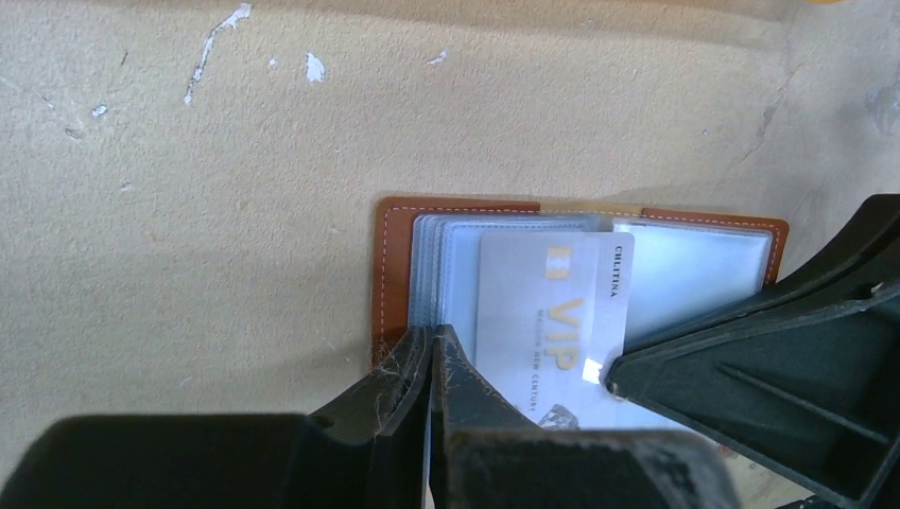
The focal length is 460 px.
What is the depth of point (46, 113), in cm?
10.8
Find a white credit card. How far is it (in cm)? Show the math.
Pixel: (554, 276)
Endpoints: (476, 325), (624, 332)
Span in the image = sqrt((624 - 476)^2 + (332 - 325)^2) = 148 px
Physical span ≈ 5.5 cm
Depth = focal length * physical span / span in the image = 460 * 5.5 / 148 = 17.1 cm
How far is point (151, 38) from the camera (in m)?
0.11
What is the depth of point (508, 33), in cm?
14.4
